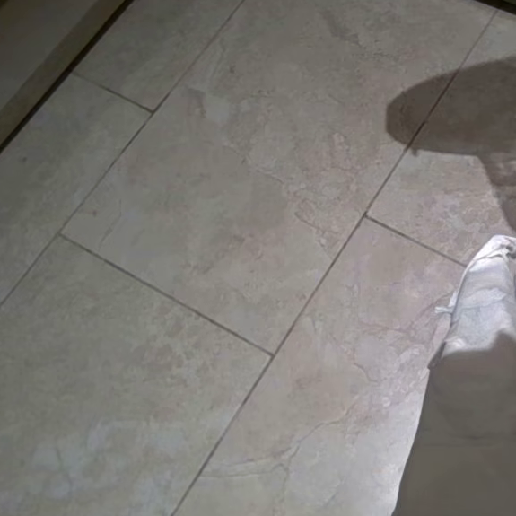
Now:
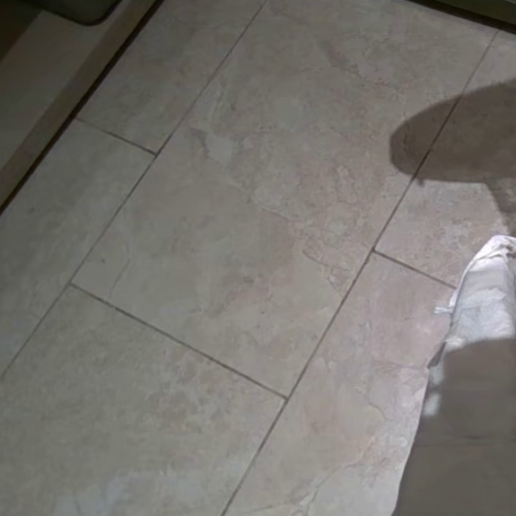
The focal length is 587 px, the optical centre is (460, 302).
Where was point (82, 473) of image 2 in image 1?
[63, 420]
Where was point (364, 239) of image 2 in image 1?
[357, 204]
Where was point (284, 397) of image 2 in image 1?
[270, 353]
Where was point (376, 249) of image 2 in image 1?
[368, 215]
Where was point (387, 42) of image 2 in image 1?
[387, 15]
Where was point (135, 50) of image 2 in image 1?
[136, 9]
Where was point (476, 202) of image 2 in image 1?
[468, 173]
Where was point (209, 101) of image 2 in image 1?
[208, 63]
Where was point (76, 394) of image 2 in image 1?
[61, 343]
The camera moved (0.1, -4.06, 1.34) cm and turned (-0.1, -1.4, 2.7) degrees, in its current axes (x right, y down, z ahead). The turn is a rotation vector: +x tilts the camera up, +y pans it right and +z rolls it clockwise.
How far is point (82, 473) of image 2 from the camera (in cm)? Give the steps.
Same point in image 1: (63, 420)
Lens distortion: small
Corrected for the turn = (63, 420) rotated by (0.1, 1.4, -2.7) degrees = (90, 435)
Disparity in y = 435 − 473 = -38 px
Pixels from centre = 435 − 302 = 133 px
Depth = (focal length × move down − pixels from centre × move ahead) / disparity = (587 × (-4.06) − 133 × 1.34) / (-38) = (-2383.22 − 178.22) / (-38) = -2561.44 / (-38) = 67.4 cm
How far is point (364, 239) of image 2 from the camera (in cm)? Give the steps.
Same point in image 1: (357, 204)
Lens distortion: small
Corrected for the turn = (357, 204) rotated by (0.1, 1.4, -2.7) degrees = (367, 208)
Disparity in y = 208 − 239 = -31 px
Pixels from centre = 208 − 302 = -94 px
Depth = (focal length × move down − pixels from centre × move ahead) / disparity = (587 × (-4.06) − (-94) × 1.34) / (-31) = (-2383.22 − (-125.96)) / (-31) = -2257.26 / (-31) = 72.8 cm
